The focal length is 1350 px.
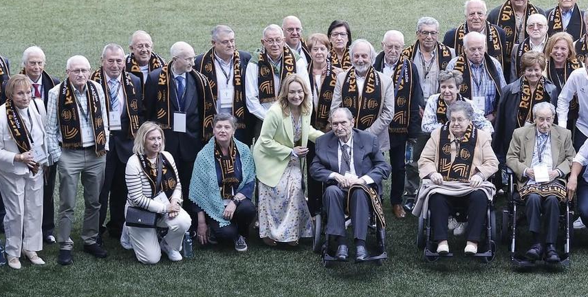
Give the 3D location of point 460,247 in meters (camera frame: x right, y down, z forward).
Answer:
(1.46, 0.88, 11.80)

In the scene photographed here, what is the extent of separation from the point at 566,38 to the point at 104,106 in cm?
424

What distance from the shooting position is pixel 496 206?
12.8 meters

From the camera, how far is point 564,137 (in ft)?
38.4

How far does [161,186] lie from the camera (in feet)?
38.7

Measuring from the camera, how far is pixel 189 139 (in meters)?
12.3

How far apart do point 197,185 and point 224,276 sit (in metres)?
0.94

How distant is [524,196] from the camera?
38.0ft

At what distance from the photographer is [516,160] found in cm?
1181

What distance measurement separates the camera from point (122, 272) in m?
11.7

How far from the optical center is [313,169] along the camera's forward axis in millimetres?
11863

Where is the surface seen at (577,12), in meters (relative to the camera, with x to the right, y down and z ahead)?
(2.88, -1.39, 13.53)

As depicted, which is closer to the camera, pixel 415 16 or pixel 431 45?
pixel 431 45

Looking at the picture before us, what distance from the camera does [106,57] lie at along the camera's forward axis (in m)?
11.9

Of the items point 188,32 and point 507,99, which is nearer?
point 507,99

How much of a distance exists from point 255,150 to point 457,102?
1.86m

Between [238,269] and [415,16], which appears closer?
[238,269]

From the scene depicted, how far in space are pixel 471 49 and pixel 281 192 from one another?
2213mm

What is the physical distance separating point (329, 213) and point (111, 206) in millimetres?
2074

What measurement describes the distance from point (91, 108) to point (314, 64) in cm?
208

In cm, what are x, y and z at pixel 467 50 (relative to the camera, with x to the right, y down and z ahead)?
(161, -91, 1243)
